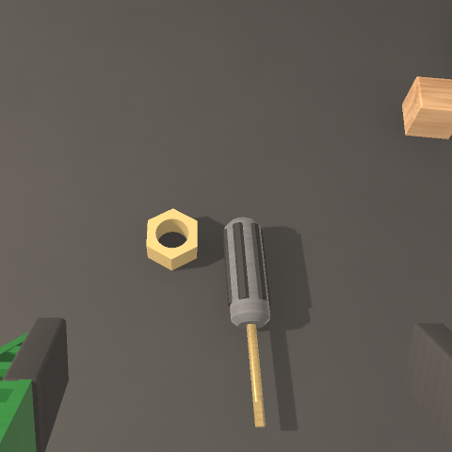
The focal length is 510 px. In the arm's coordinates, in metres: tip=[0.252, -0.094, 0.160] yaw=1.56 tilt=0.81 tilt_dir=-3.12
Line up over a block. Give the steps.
Block: pixel (433, 107)
Spot straight below the gripper: (210, 436)
Error right in the image ~ 0.127 m
Error up in the image ~ 0.168 m
Image right, in the arm's axes = (cos(yaw), sin(yaw)) = (cos(1.56), sin(1.56)) = (0.011, 1.000)
Image up, in the arm's axes = (-sin(yaw), cos(yaw)) = (-1.000, 0.011)
Move = error right * image right + error up * image up = 0.127 * (0.011, 1.000) + 0.168 * (-1.000, 0.011) = (-0.167, 0.129) m
New position = tip + move = (0.252, -0.094) + (-0.167, 0.129) = (0.085, 0.035) m
Length of the move = sqrt((-0.167)**2 + 0.129**2) = 0.211 m
Lined up before the move (within 0.02 m)? 0.211 >= 0.02, so no
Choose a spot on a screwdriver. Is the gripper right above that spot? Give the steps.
Screwdriver: pixel (248, 293)
Spot straight below the gripper: (210, 436)
Error right in the image ~ 0.018 m
Error up in the image ~ 0.060 m
Image right, in the arm's axes = (cos(yaw), sin(yaw)) = (cos(1.56), sin(1.56)) = (0.011, 1.000)
Image up, in the arm's axes = (-sin(yaw), cos(yaw)) = (-1.000, 0.011)
Move = error right * image right + error up * image up = 0.018 * (0.011, 1.000) + 0.060 * (-1.000, 0.011) = (-0.060, 0.019) m
New position = tip + move = (0.252, -0.094) + (-0.060, 0.019) = (0.192, -0.075) m
Length of the move = sqrt((-0.060)**2 + 0.019**2) = 0.063 m
Lined up (within 0.02 m)? 0.063 >= 0.02, so no
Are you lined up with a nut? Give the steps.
Nut: pixel (172, 225)
Spot straight below the gripper: (210, 436)
Error right in the image ~ -0.016 m
Error up in the image ~ 0.104 m
Image right, in the arm's axes = (cos(yaw), sin(yaw)) = (cos(1.56), sin(1.56)) = (0.011, 1.000)
Image up, in the arm's axes = (-sin(yaw), cos(yaw)) = (-1.000, 0.011)
Move = error right * image right + error up * image up = -0.016 * (0.011, 1.000) + 0.104 * (-1.000, 0.011) = (-0.104, -0.015) m
New position = tip + move = (0.252, -0.094) + (-0.104, -0.015) = (0.148, -0.109) m
Length of the move = sqrt((-0.104)**2 + (-0.015)**2) = 0.105 m
Lined up (within 0.02 m)? 0.105 >= 0.02, so no
